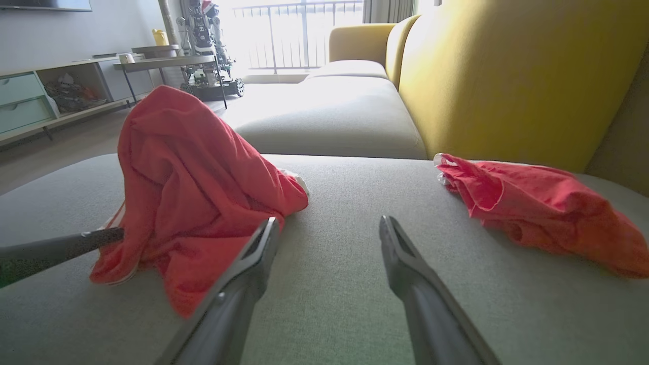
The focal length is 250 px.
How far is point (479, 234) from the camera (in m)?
0.262
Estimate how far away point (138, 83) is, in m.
2.405
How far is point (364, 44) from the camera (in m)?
2.503
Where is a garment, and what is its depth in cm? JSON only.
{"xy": [192, 192], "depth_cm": 20.6}
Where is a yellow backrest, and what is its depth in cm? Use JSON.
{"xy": [507, 75], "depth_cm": 46.4}
